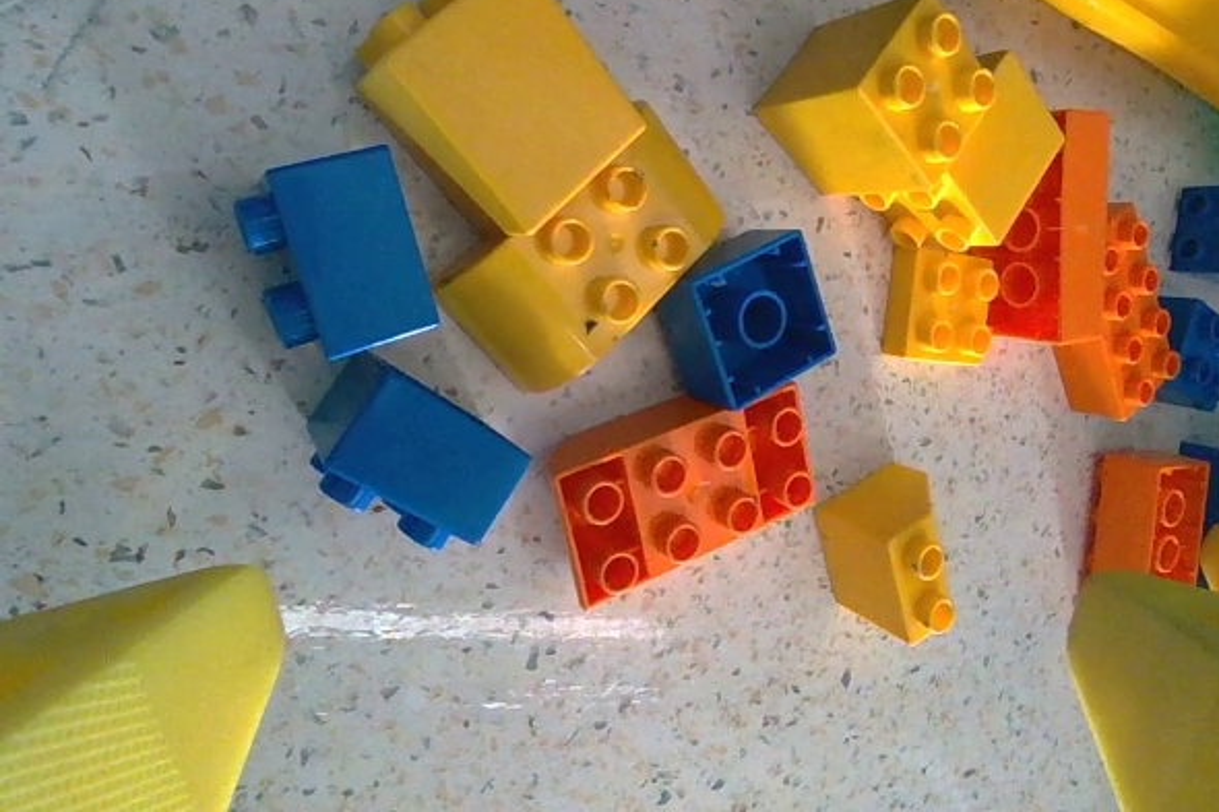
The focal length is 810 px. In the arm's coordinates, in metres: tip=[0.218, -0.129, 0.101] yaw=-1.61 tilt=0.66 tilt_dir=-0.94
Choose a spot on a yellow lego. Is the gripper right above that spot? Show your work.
Yellow lego: at (883, 552)
Where the gripper would land: (500, 482)
Gap right in the picture ≈ 0.099 m
Gap up in the picture ≈ -0.034 m
Picture right, in the arm's axes = (cos(yaw), sin(yaw)) = (cos(-1.61), sin(-1.61)) = (-0.039, -0.999)
Picture up, in the arm's axes = (-sin(yaw), cos(yaw)) = (0.999, -0.039)
Move = gap right · picture right + gap up · picture up = 0.099 · (-0.039, -0.999) + (-0.034) · (0.999, -0.039) = (-0.038, -0.098) m
New position = tip + move = (0.218, -0.129) + (-0.038, -0.098) = (0.180, -0.227) m
Length of the move = √((-0.038)² + (-0.098)²) = 0.105 m
Lined up (within 0.02 m)? 0.105 ≥ 0.02, so no
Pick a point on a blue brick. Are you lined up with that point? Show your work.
Blue brick: at (746, 327)
Where the gripper would land: (500, 482)
Gap right in the picture ≈ 0.063 m
Gap up in the picture ≈ 0.023 m
Picture right, in the arm's axes = (cos(yaw), sin(yaw)) = (cos(-1.61), sin(-1.61)) = (-0.039, -0.999)
Picture up, in the arm's axes = (-sin(yaw), cos(yaw)) = (0.999, -0.039)
Move = gap right · picture right + gap up · picture up = 0.063 · (-0.039, -0.999) + 0.023 · (0.999, -0.039) = (0.021, -0.064) m
New position = tip + move = (0.218, -0.129) + (0.021, -0.064) = (0.239, -0.193) m
Length of the move = √(0.021² + (-0.064)²) = 0.067 m
Lined up (within 0.02 m)? 0.067 ≥ 0.02, so no
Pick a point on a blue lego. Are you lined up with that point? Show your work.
Blue lego: at (333, 211)
Where the gripper would land: (500, 482)
Gap right in the picture ≈ -0.027 m
Gap up in the picture ≈ 0.048 m
Picture right, in the arm's axes = (cos(yaw), sin(yaw)) = (cos(-1.61), sin(-1.61)) = (-0.039, -0.999)
Picture up, in the arm's axes = (-sin(yaw), cos(yaw)) = (0.999, -0.039)
Move = gap right · picture right + gap up · picture up = -0.027 · (-0.039, -0.999) + 0.048 · (0.999, -0.039) = (0.049, 0.025) m
New position = tip + move = (0.218, -0.129) + (0.049, 0.025) = (0.267, -0.104) m
Length of the move = √(0.049² + 0.025²) = 0.055 m
Lined up (within 0.02 m)? 0.055 ≥ 0.02, so no
